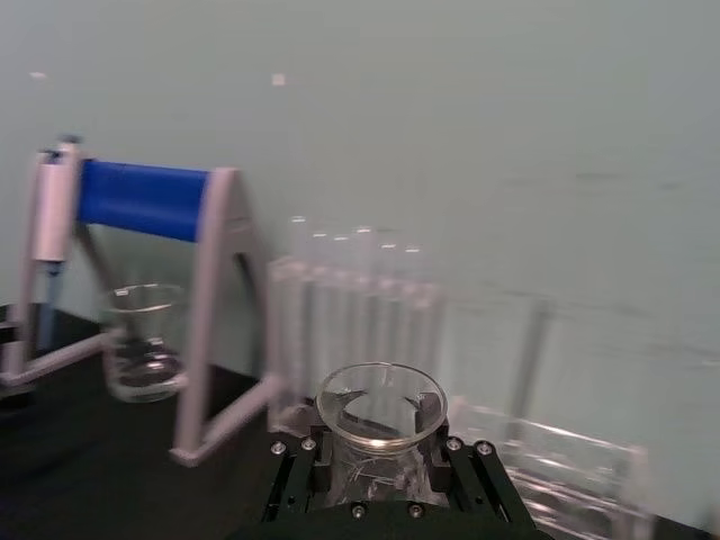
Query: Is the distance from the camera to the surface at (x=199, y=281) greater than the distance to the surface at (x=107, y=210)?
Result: No.
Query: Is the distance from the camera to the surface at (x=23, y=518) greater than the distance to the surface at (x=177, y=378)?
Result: No.
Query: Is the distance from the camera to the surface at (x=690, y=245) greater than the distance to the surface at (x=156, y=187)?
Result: No.
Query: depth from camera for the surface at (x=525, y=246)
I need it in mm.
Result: 384 mm.
